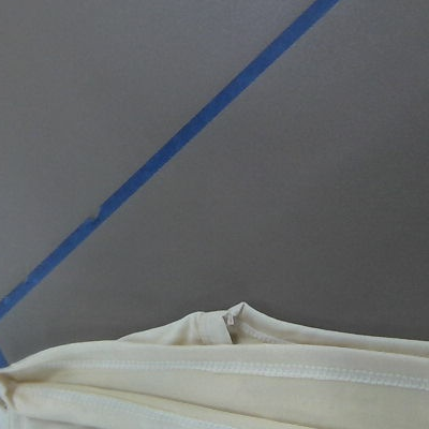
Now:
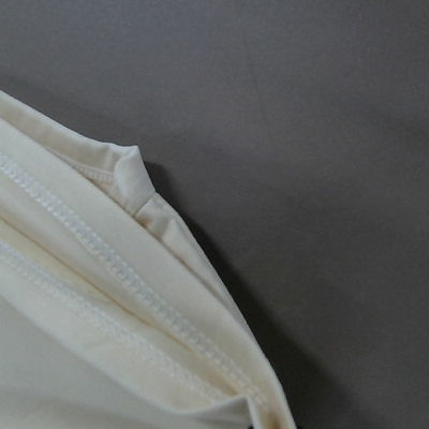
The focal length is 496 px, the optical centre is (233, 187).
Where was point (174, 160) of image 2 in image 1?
out of view
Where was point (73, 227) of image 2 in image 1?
out of view
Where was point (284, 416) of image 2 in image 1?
out of view
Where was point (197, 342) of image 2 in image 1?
out of view
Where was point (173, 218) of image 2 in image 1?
out of view
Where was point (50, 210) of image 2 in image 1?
out of view
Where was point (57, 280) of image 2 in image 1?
out of view
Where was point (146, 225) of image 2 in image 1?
out of view
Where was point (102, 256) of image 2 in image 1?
out of view
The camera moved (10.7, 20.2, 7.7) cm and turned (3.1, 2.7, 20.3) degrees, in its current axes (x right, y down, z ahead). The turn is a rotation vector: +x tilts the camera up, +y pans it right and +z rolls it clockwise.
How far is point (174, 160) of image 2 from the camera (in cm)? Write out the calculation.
In image 1: out of view, so can't triangulate
Depth by eye ≈ 20.6 cm
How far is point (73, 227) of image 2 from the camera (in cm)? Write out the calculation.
In image 1: out of view, so can't triangulate
Depth by eye ≈ 20.5 cm
